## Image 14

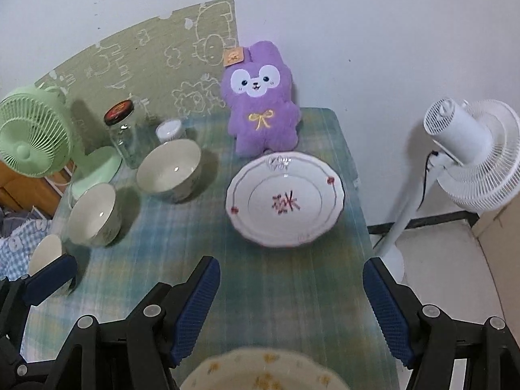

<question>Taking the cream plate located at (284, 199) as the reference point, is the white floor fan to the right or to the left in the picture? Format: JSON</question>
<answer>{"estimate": "right"}</answer>
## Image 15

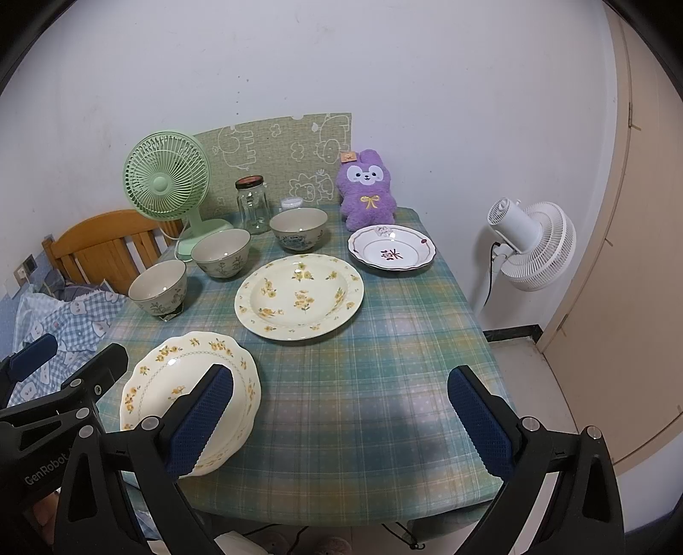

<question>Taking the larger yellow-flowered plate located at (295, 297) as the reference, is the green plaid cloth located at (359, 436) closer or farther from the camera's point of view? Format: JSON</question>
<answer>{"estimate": "closer"}</answer>
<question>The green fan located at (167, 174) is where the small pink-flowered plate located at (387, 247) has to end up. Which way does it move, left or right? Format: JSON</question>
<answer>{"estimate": "left"}</answer>
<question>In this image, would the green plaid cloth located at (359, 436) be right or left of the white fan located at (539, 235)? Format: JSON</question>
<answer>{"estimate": "left"}</answer>
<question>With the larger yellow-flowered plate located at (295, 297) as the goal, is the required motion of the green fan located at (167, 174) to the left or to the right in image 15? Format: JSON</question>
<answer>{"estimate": "right"}</answer>
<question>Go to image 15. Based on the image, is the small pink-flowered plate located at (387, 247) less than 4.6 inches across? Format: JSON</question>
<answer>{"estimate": false}</answer>
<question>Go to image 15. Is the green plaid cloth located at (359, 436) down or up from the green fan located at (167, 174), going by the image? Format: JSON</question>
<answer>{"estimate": "down"}</answer>
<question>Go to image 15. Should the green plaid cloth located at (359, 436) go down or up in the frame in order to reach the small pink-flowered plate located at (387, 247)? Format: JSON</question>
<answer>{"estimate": "up"}</answer>
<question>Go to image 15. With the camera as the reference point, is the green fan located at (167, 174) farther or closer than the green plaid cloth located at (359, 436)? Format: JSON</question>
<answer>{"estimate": "farther"}</answer>
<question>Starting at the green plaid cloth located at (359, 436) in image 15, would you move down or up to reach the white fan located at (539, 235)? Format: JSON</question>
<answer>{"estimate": "up"}</answer>
